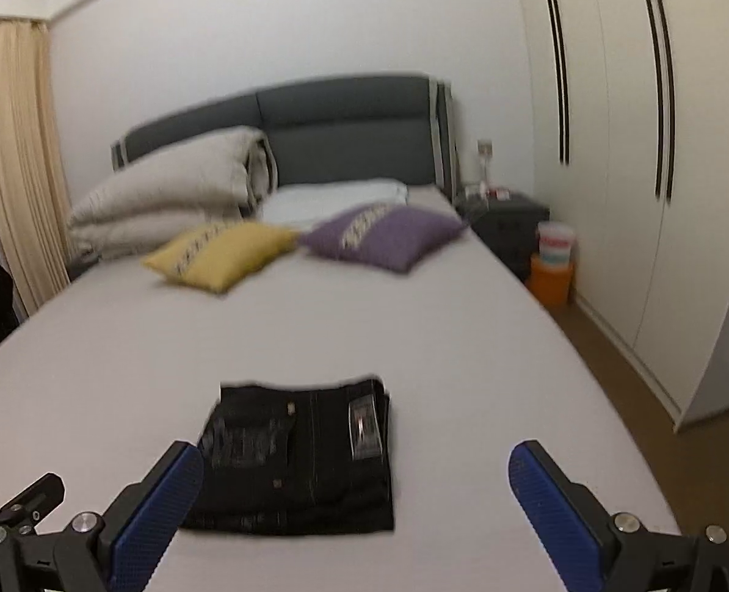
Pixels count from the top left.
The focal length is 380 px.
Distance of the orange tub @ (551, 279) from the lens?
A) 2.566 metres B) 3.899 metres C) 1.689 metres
C) 1.689 metres

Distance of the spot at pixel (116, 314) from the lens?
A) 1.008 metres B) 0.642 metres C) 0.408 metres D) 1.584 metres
A) 1.008 metres

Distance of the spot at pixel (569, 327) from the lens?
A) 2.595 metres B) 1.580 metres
B) 1.580 metres

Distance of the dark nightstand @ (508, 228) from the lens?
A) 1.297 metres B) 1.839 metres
B) 1.839 metres

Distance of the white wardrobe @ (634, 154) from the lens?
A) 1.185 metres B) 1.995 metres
A) 1.185 metres

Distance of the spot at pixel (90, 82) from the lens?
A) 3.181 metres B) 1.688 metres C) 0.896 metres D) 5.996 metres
B) 1.688 metres

